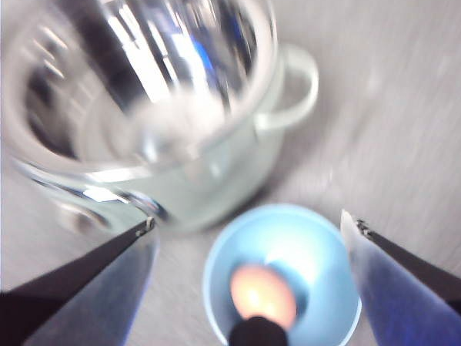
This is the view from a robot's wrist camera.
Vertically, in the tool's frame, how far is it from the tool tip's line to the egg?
down: 130 mm
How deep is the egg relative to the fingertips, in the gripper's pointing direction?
109 mm
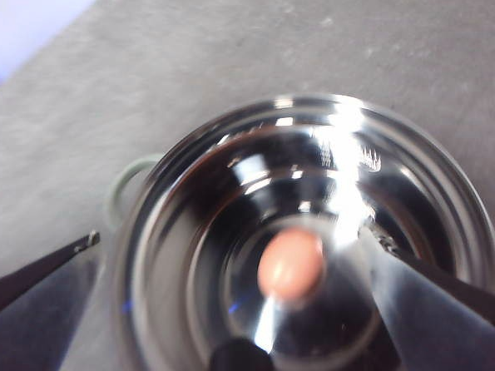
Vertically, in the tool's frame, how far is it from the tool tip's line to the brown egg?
down: 91 mm
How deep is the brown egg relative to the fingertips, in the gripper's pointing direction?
112 mm
